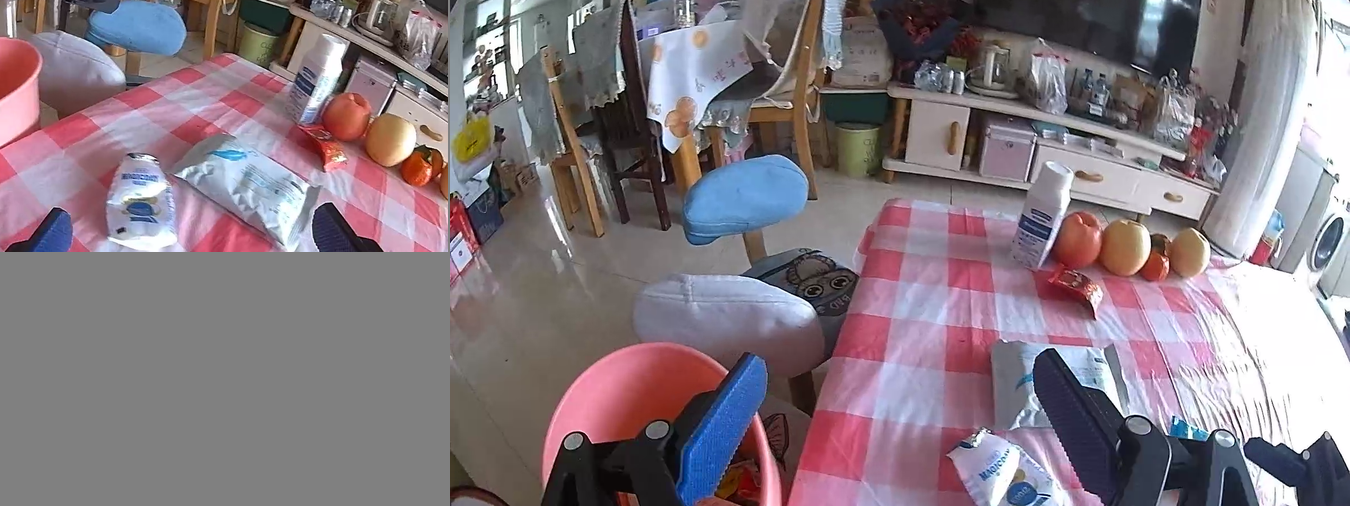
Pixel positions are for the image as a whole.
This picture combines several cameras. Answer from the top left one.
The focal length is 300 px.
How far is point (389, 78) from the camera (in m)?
1.169
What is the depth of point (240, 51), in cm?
171.2
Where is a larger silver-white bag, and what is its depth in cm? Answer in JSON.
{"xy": [243, 188], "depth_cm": 27.5}
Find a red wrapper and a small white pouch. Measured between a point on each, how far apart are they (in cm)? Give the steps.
Red wrapper: at (327, 150), depth ≈ 35.9 cm
Small white pouch: at (140, 200), depth ≈ 24.8 cm
Gap across the image ≈ 22.1 cm
Depth gap = 35.9 - 24.8 = 11.1 cm
Distance = sqrt(gap across the image^2 + depth gap^2) = sqrt(22.1^2 + 11.1^2) = 24.7 cm
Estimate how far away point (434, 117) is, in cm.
109.5
